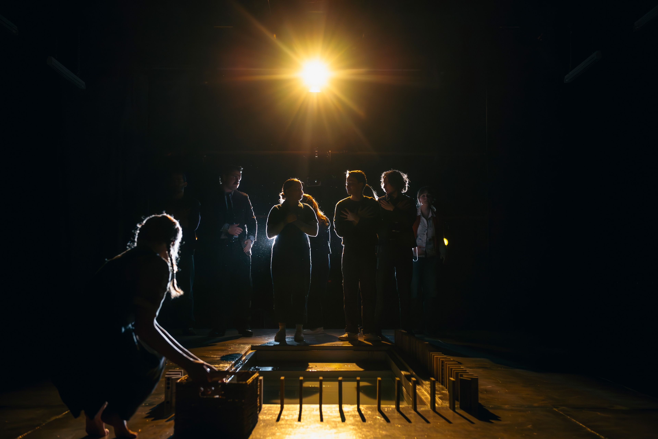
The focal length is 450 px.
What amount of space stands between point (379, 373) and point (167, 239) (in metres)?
2.43

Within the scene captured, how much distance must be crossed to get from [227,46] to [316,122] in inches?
57.5

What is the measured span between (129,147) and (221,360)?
3.32m

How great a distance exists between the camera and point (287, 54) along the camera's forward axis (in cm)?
557

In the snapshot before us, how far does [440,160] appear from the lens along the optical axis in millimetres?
5926

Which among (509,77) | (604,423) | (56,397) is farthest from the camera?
(509,77)

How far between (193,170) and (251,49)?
1703mm

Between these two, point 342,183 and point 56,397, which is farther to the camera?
point 342,183

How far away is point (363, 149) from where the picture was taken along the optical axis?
596cm

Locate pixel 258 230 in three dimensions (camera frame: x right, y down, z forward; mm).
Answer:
(-927, 147, 5840)

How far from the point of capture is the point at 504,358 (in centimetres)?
387

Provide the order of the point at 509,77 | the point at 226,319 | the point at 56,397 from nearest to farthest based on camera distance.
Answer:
the point at 56,397 → the point at 226,319 → the point at 509,77

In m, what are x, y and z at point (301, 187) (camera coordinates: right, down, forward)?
(-0.27, -0.32, 4.46)

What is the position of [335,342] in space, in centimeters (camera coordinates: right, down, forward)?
(6, 120, 436)

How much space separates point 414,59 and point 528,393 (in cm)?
435

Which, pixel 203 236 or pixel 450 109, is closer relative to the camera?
pixel 203 236

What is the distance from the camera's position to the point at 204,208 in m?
5.17

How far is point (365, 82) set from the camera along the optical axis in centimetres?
594

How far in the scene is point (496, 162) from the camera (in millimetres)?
5824

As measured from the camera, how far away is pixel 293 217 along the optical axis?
4117 millimetres

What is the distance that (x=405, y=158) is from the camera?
5.92 meters

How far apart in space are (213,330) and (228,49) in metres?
3.42
